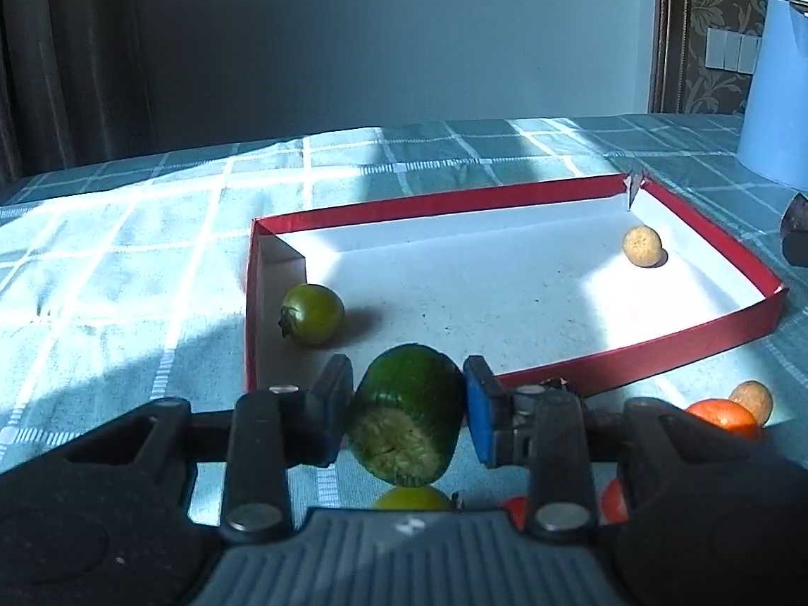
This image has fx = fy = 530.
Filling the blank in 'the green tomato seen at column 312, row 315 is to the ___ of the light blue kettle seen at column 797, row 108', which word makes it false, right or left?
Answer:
right
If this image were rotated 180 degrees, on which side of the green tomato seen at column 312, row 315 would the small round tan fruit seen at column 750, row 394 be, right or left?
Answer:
left
